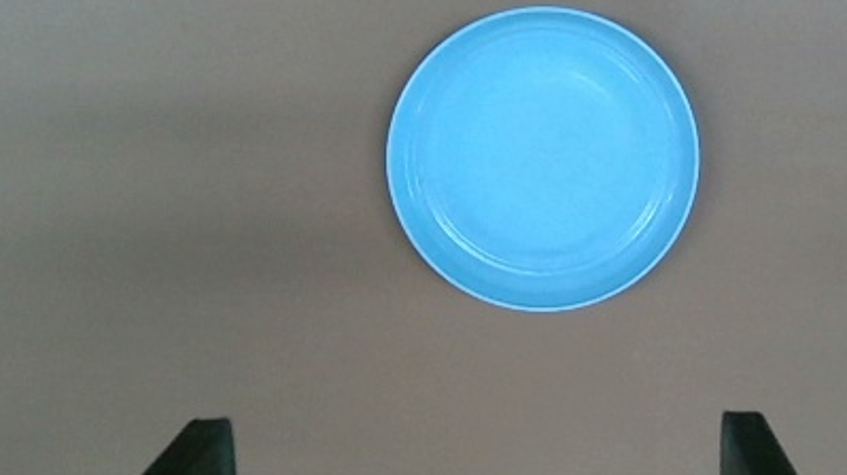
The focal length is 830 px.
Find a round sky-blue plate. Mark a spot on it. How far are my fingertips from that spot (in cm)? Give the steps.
Where the fingertips would meet: at (483, 434), depth ≈ 16.4 cm
Round sky-blue plate: at (544, 155), depth ≈ 54.2 cm
Ahead = object depth - fingertip depth = 54.2 - 16.4 = 37.8 cm
Right of the fingertips ≈ 1.6 cm
Down from the fingertips ≈ -4.1 cm
Total distance = sqrt(ahead^2 + right^2 + down^2) = sqrt(37.8^2 + 1.6^2 + (-4.1)^2) = 38.1 cm
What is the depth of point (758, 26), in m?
0.533
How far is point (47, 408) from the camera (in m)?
0.573
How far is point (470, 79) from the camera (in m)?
0.532
